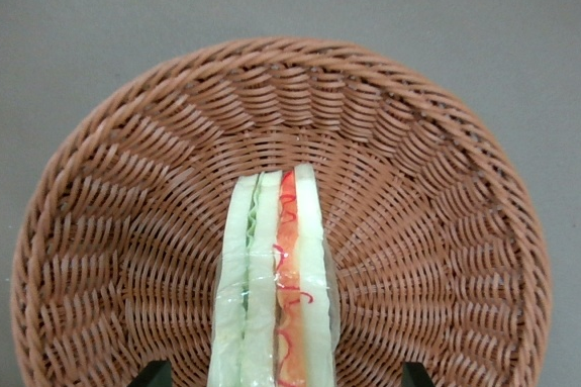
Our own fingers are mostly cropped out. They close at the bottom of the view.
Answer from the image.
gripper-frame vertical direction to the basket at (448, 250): up
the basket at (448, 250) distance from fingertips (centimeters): 14.2
